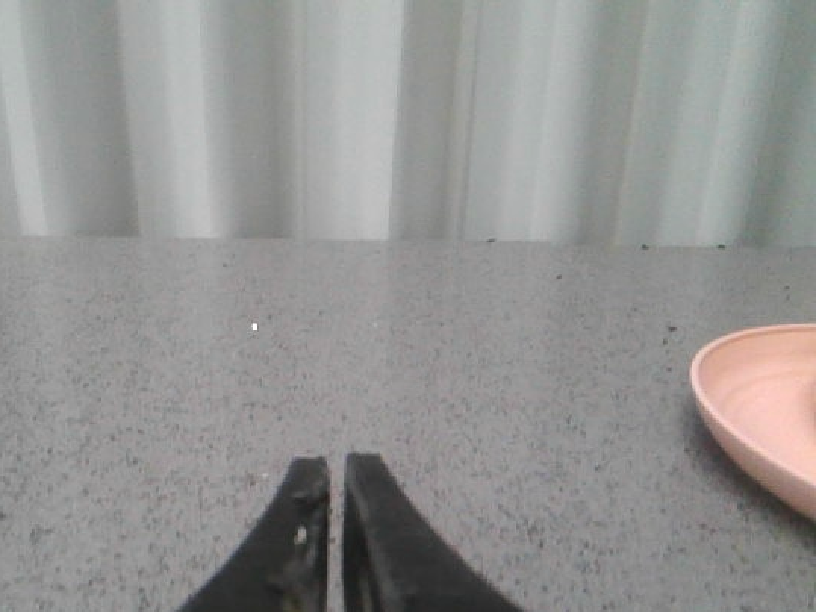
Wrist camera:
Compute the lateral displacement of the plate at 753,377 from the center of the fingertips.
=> 20.8 cm to the right
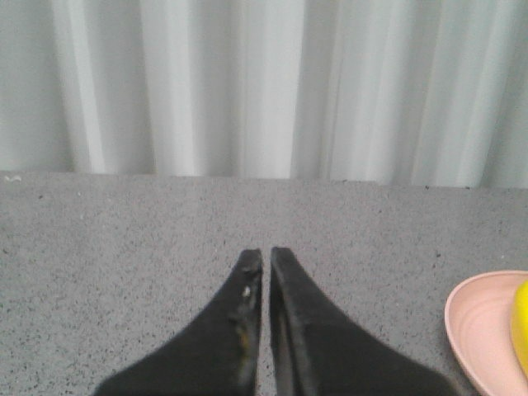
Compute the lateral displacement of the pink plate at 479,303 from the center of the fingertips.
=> 20.2 cm to the right
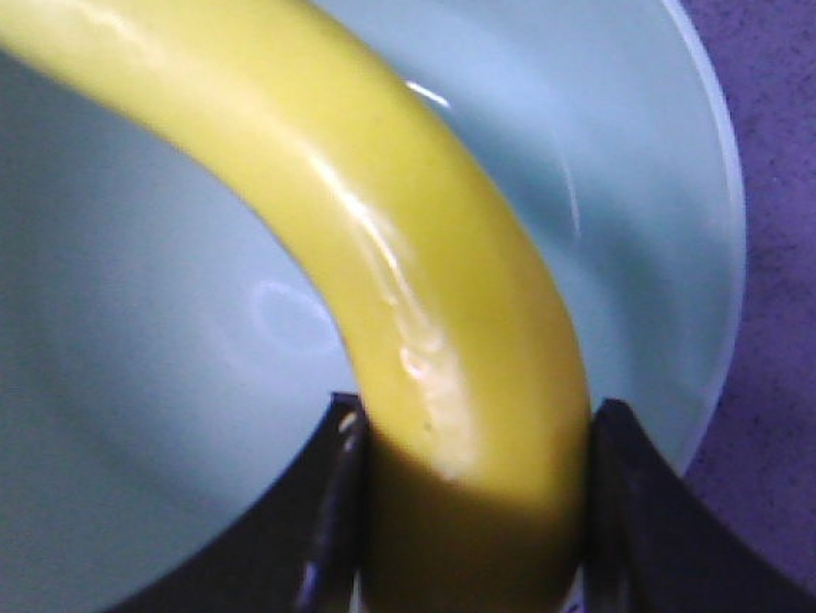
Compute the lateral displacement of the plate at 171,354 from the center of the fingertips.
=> 8.5 cm to the left
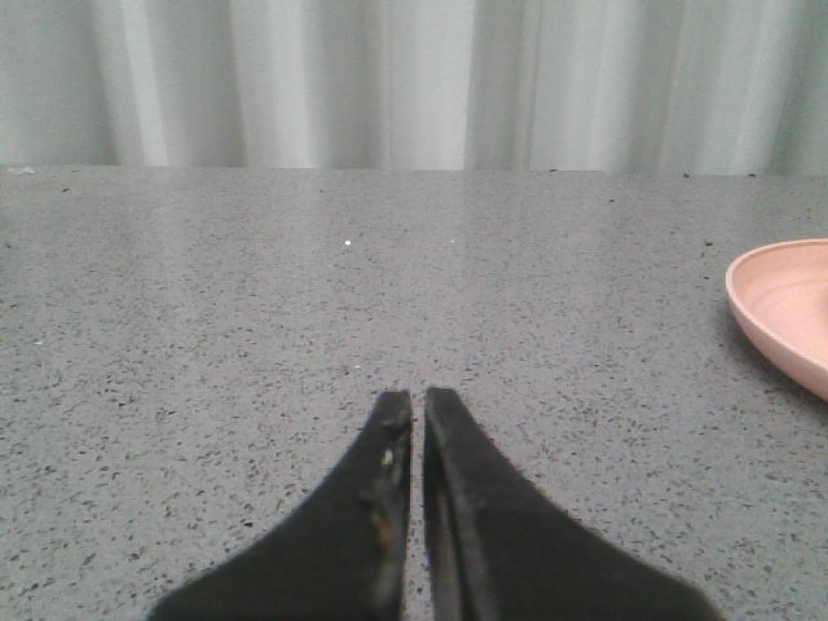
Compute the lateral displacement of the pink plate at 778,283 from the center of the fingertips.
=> 20.6 cm to the right
